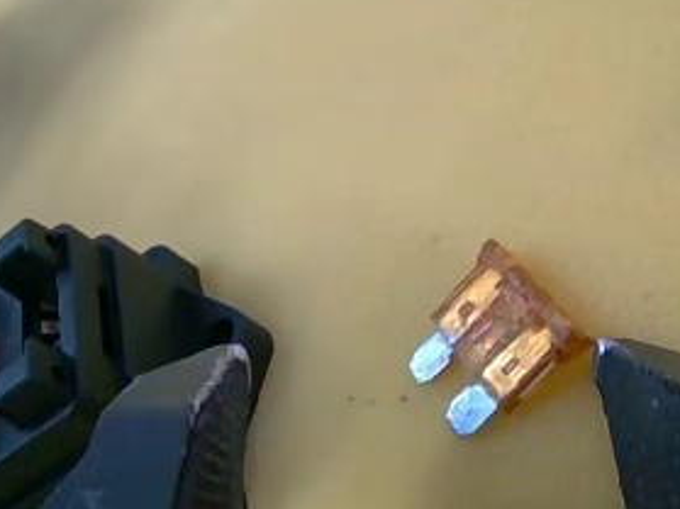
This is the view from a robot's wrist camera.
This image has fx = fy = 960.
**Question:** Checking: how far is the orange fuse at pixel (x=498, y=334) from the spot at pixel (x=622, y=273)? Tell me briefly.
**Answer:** It's about 1.6 centimeters.

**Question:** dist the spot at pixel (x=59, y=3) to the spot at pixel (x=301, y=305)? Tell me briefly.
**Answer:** Roughly 14.2 centimeters in a straight line.

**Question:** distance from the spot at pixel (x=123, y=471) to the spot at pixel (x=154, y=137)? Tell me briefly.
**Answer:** 12.2 centimeters or so.

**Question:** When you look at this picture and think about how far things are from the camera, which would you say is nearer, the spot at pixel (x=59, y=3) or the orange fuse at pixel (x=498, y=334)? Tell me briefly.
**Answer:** The orange fuse at pixel (x=498, y=334) is nearer the lens.

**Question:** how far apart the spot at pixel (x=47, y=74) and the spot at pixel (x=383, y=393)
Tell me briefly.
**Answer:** They're about 14.3 centimeters apart.

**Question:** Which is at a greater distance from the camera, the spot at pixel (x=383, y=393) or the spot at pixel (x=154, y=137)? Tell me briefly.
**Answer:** The more distant is the spot at pixel (x=154, y=137).

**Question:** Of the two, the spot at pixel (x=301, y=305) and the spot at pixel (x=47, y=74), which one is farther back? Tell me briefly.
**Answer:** Probably the spot at pixel (x=47, y=74).

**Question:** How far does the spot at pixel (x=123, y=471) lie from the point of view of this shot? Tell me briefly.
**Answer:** The camera is 7.0 centimeters from the spot at pixel (x=123, y=471).

